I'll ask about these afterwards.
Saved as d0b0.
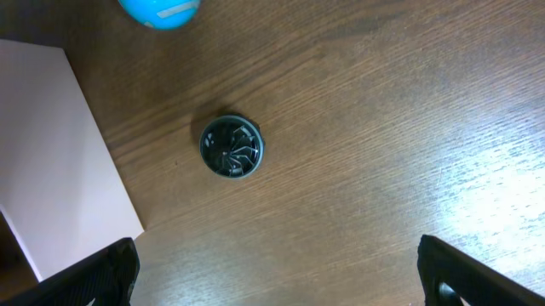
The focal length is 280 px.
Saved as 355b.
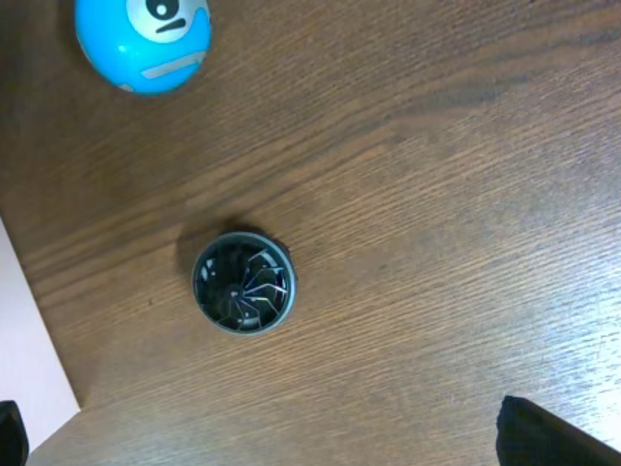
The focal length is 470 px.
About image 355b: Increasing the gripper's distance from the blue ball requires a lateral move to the right.
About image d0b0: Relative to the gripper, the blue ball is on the left.
